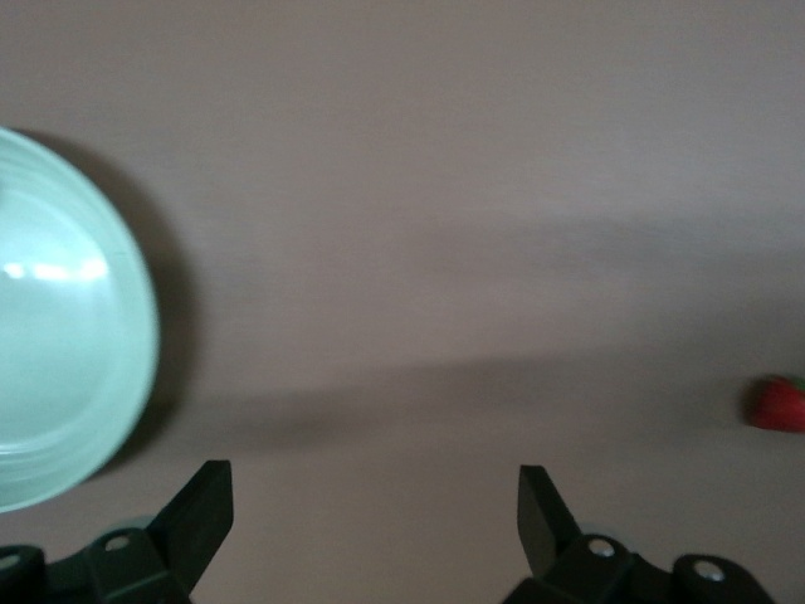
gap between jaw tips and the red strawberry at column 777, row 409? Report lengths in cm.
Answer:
24.6 centimetres
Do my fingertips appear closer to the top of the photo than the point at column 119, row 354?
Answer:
Nope
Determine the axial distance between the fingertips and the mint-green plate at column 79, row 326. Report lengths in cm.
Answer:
9.8 centimetres
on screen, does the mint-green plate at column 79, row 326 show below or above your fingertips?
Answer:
Above
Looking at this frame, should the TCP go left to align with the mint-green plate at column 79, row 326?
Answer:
Yep
